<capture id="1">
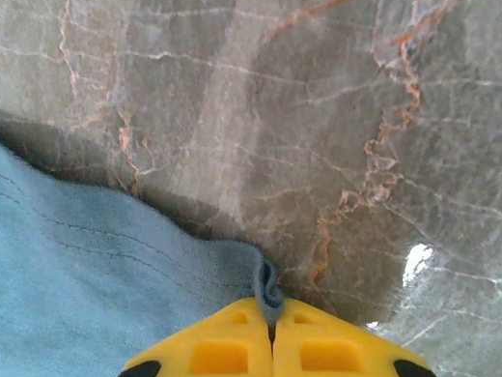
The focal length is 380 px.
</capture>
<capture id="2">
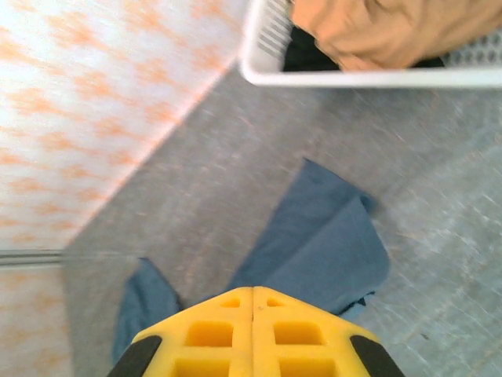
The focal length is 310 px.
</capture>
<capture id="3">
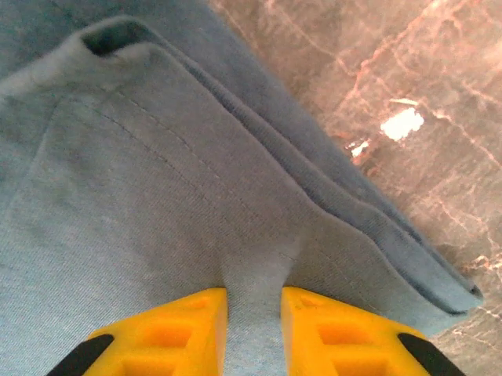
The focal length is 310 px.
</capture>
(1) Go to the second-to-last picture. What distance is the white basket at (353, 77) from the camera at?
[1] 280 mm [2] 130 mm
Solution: [1] 280 mm
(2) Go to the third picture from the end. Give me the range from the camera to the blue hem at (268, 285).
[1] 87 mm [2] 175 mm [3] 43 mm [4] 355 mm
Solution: [1] 87 mm
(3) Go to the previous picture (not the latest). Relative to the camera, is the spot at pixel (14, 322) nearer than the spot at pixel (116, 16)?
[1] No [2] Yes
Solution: [1] No
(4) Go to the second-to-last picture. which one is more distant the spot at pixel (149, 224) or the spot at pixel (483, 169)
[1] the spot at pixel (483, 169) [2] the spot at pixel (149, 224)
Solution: [2] the spot at pixel (149, 224)
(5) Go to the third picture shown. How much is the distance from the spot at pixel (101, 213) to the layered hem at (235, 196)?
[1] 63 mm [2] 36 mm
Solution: [2] 36 mm
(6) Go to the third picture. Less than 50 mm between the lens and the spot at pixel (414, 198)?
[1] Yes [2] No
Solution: [2] No
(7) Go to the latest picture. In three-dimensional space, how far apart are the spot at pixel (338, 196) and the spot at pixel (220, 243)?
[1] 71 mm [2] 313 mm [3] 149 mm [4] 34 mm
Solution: [4] 34 mm
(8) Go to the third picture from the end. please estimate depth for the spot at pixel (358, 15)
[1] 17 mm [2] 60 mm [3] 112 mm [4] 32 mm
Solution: [2] 60 mm
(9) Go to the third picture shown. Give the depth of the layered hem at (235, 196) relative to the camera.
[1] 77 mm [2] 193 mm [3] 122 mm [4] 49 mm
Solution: [1] 77 mm
